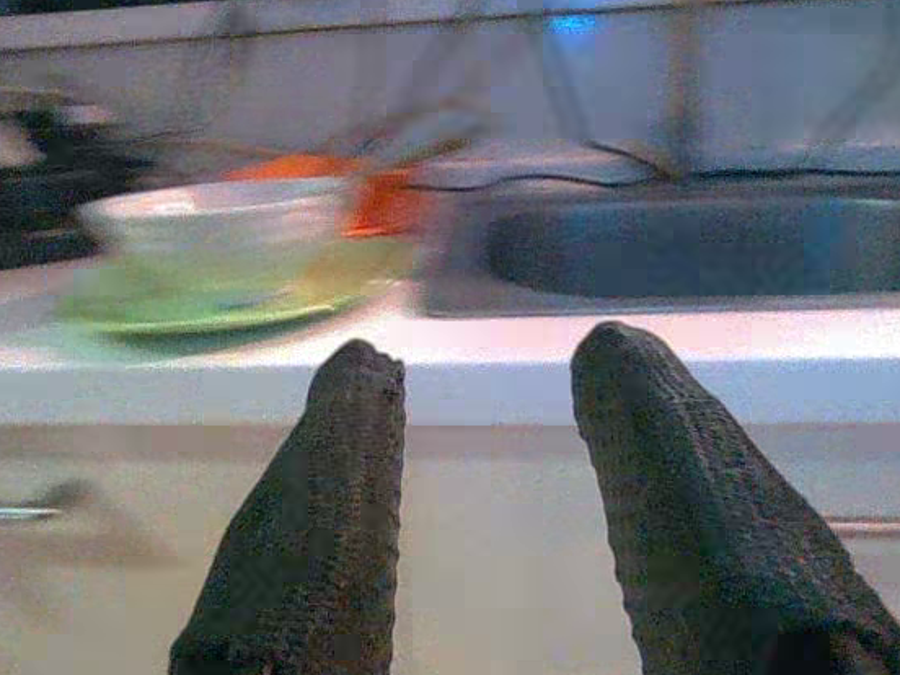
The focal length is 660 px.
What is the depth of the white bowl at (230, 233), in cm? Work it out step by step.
True span ≈ 13.6 cm
Opposite edges: (102, 243), (338, 226)
Span in pixels = √((338 − 102)² + (243 − 226)²) = 237 px
Distance = focal length × true span ÷ span in pixels = 660 × 13.6 ÷ 237 = 37.9 cm
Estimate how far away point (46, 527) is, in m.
0.399
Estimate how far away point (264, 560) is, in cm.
6.2
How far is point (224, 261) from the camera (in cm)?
37.0
